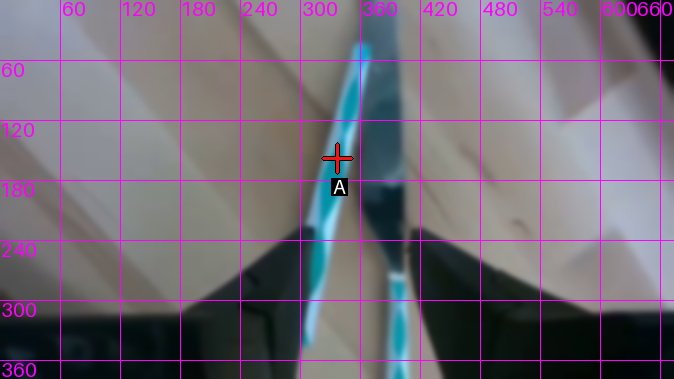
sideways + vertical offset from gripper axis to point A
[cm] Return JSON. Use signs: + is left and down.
{"left_cm": 0.9, "down_cm": -1.9}
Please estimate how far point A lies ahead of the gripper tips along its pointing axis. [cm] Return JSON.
{"estimate_cm": 3.6}
